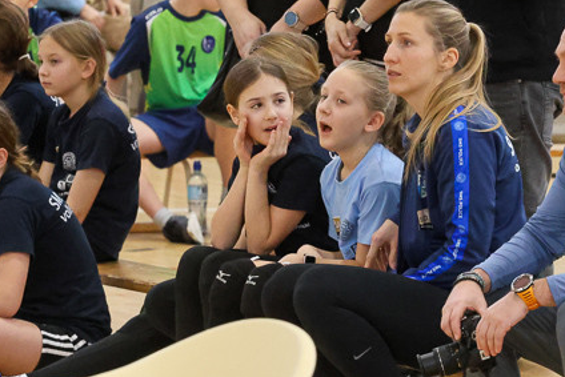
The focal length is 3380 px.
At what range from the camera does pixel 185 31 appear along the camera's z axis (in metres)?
13.4

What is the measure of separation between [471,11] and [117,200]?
195cm

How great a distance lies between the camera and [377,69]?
8023 mm

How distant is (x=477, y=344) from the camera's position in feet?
22.5

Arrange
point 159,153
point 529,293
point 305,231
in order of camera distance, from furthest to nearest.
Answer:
1. point 159,153
2. point 305,231
3. point 529,293

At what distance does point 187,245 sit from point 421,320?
5.76 meters

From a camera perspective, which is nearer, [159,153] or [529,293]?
[529,293]

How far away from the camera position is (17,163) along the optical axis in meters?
8.88

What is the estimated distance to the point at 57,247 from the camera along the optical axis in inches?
350

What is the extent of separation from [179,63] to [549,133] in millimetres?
4727

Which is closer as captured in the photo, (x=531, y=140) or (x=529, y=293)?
(x=529, y=293)

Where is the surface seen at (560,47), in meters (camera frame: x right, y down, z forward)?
(0.56, -0.29, 6.87)

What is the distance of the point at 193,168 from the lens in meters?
14.0

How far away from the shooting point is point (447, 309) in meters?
6.97

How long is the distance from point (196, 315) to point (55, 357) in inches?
37.9

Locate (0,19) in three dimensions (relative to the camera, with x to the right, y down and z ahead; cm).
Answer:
(-90, -54, 1073)

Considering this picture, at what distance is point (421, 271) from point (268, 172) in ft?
3.71

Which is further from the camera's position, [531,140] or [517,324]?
[531,140]

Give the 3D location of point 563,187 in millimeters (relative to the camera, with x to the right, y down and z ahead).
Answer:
(592, -3, 7157)

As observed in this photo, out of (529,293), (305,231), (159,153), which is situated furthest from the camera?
(159,153)

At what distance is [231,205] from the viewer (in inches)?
339

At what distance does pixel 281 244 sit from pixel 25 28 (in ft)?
8.53

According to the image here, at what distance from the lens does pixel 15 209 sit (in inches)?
342
